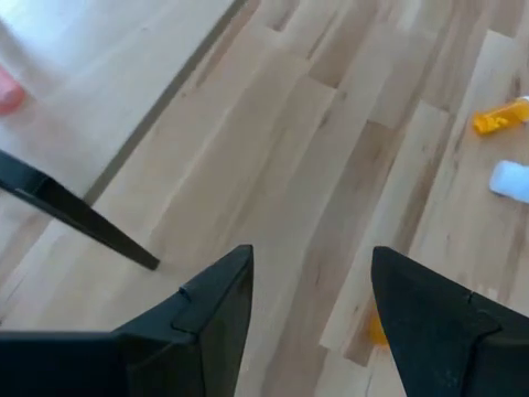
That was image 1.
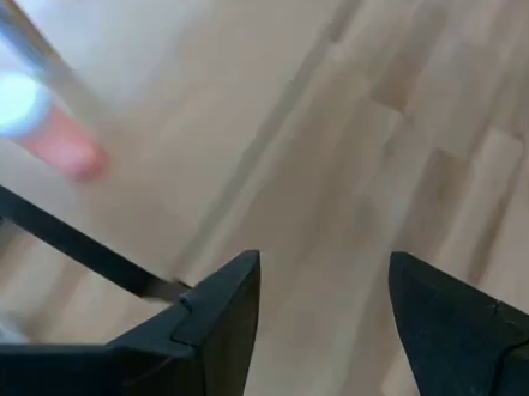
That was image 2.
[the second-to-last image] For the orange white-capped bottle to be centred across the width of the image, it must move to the left.
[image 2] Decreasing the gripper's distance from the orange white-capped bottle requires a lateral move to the left.
